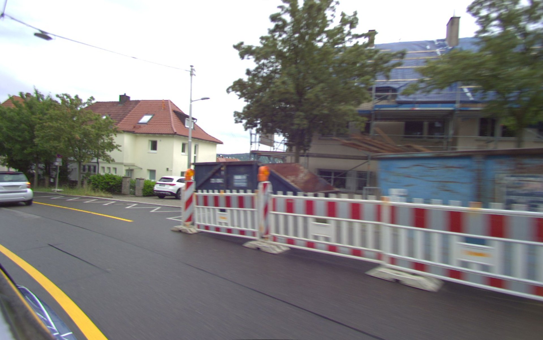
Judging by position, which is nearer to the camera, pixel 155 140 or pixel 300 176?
pixel 300 176

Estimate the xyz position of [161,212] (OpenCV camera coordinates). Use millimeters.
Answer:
(-3956, 1577, 10498)

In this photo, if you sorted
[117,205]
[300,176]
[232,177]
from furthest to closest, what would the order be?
[117,205]
[300,176]
[232,177]

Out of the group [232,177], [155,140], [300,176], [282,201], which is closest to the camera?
[282,201]

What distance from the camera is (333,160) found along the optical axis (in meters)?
15.5

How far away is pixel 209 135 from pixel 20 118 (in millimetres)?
16603

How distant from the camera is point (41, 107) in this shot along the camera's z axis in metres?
22.7

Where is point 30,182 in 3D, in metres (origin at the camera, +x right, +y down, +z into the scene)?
(-10.09, 0.55, 12.05)

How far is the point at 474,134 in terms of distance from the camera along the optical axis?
12429mm

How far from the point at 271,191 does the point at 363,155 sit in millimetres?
9228

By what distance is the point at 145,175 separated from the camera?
1057 inches

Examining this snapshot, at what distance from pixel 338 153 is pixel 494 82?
913cm

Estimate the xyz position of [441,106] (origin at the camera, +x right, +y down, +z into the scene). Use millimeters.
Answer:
(6853, -2390, 11086)

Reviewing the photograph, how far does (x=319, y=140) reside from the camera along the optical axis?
1570 cm

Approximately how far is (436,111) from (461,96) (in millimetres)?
1157

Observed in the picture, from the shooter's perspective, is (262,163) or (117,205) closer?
(262,163)

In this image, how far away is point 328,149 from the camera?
15.6 metres

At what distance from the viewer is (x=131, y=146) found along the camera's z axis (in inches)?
1051

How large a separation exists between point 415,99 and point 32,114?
85.4ft

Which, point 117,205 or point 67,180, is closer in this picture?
point 117,205

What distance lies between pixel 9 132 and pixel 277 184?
24681mm

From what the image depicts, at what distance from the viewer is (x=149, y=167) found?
1050 inches

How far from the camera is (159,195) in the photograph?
806 inches
